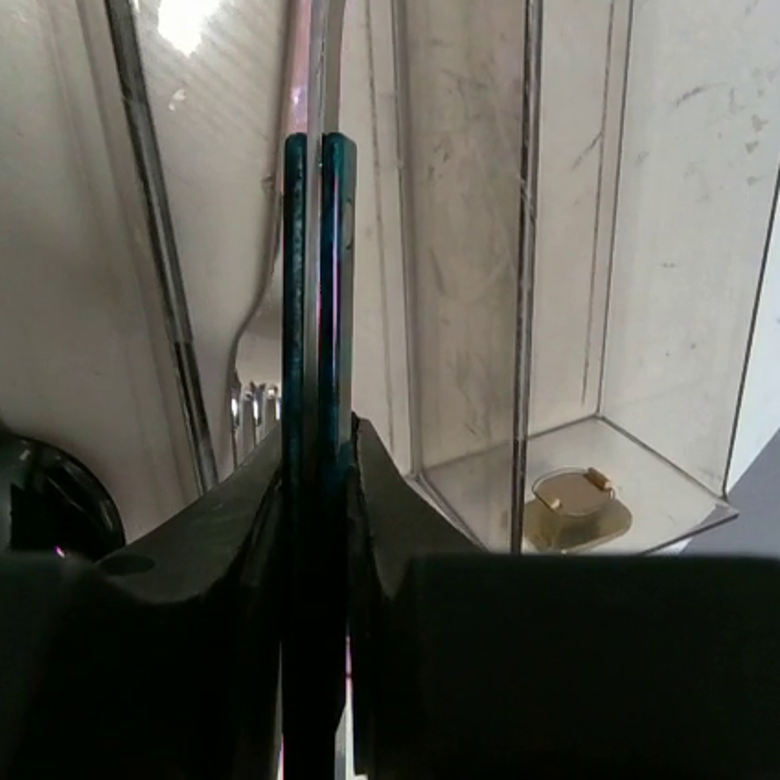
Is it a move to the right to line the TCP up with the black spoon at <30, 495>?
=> No.
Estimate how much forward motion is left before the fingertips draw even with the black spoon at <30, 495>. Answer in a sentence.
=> For the fingertips to be even with the black spoon at <30, 495>, the arm must advance 6 mm.
